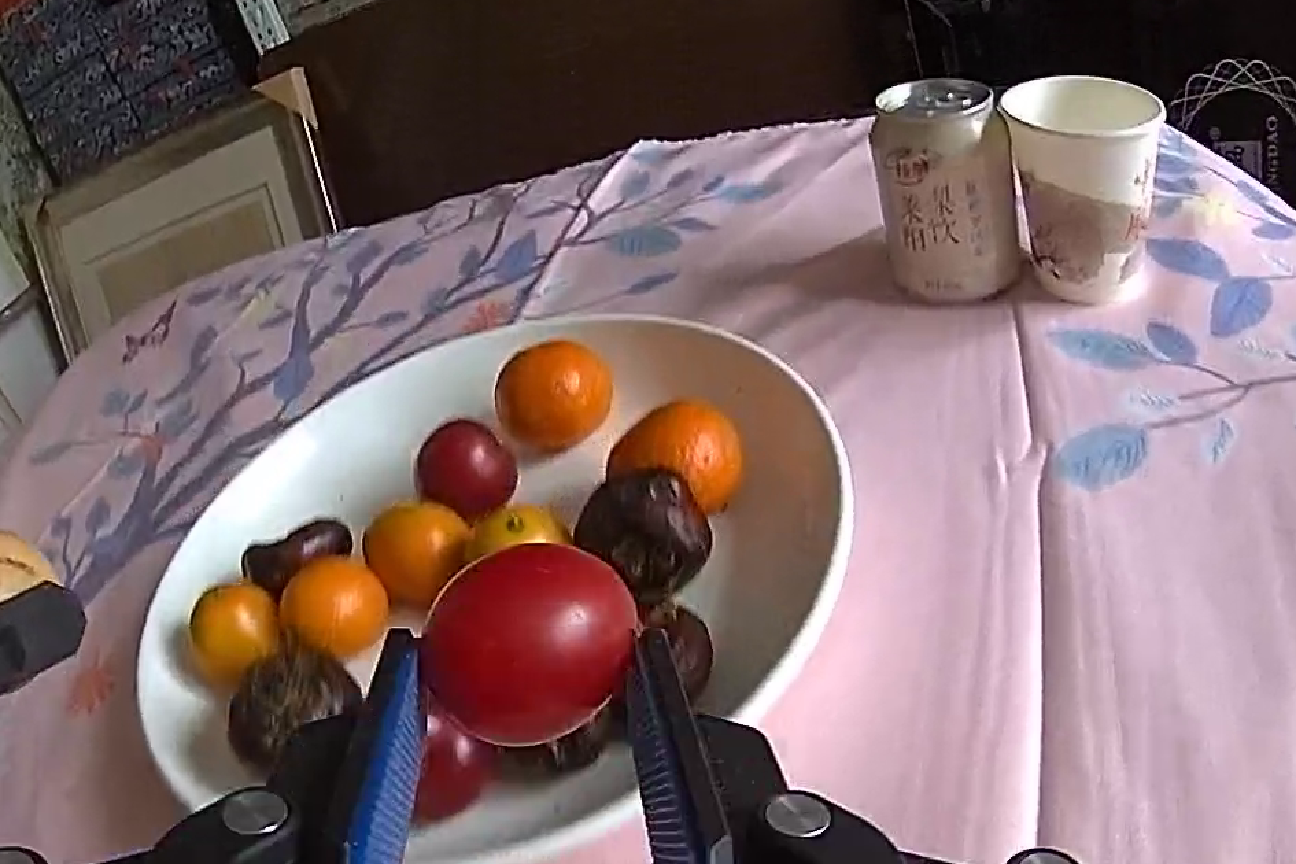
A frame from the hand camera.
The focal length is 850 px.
Query: Return the name of the smaller real object: the small red tomato at (527, 637) or the paper cup at (1084, 136).
Result: the small red tomato
Query: Against the small red tomato at (527, 637) as a reference, what is the depth of the can at (938, 136) relative to the camera? Answer farther or closer.
Result: farther
Query: Taking the paper cup at (1084, 136) as the reference, is the small red tomato at (527, 637) farther or closer from the camera's point of view?
Result: closer
Query: Which way across the photo must the small red tomato at (527, 637) be dragged so that it reaches the paper cup at (1084, 136)? Answer right or left.
Result: right
